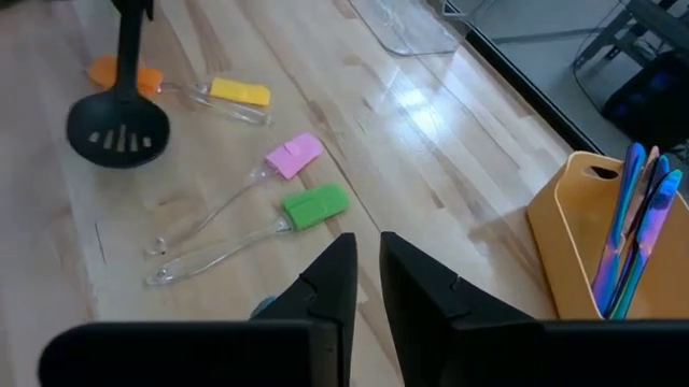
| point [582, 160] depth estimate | 14 in |
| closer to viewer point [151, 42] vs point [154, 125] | point [154, 125] |
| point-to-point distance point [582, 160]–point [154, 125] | 16 in |
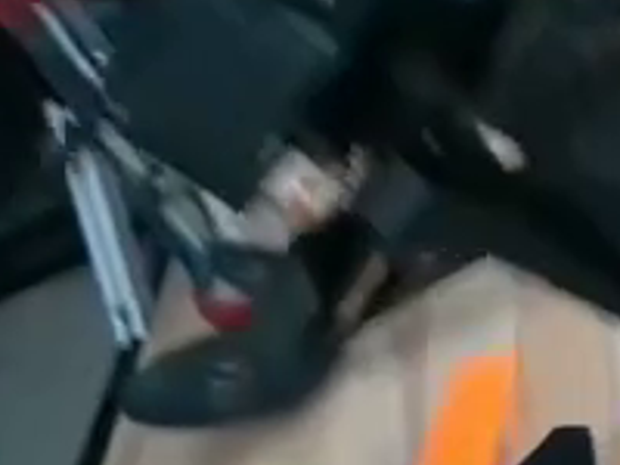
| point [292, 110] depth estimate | 8 in |
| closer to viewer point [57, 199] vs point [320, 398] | point [320, 398] |
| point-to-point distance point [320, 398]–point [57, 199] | 15 in |
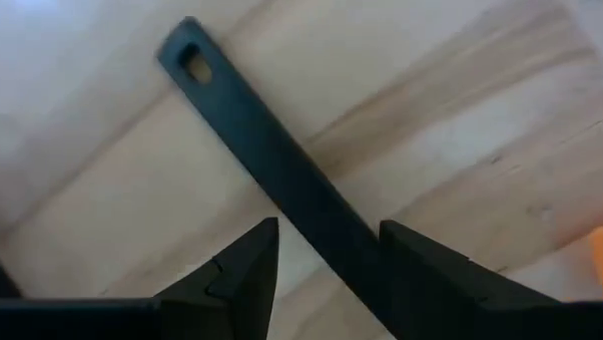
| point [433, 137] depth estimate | 5 in |
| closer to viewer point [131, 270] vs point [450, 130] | point [450, 130] |
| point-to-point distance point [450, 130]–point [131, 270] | 6 in |
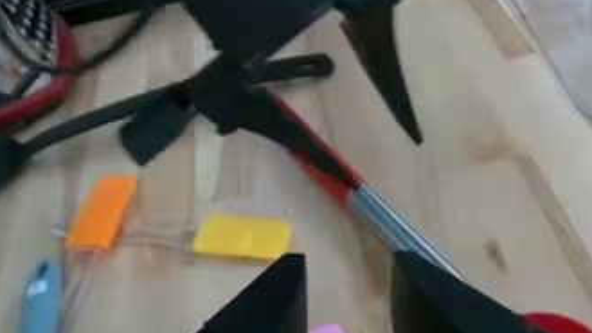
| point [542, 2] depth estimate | 18 in |
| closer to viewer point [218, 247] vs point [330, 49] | point [218, 247] |
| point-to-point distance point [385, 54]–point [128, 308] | 8 in |
